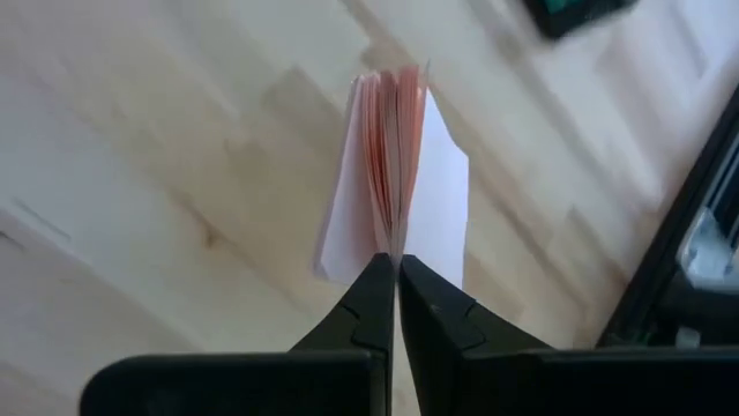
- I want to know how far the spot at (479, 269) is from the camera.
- 249 mm, roughly.
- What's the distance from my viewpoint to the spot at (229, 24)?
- Somewhere near 184 mm.
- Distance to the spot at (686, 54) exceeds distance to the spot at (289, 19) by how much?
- It's 133 mm deeper.
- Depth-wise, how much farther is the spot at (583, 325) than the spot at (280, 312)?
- By about 90 mm.
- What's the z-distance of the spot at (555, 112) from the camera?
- It's 268 mm away.
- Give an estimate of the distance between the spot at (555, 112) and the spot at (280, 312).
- Around 231 mm, point to point.
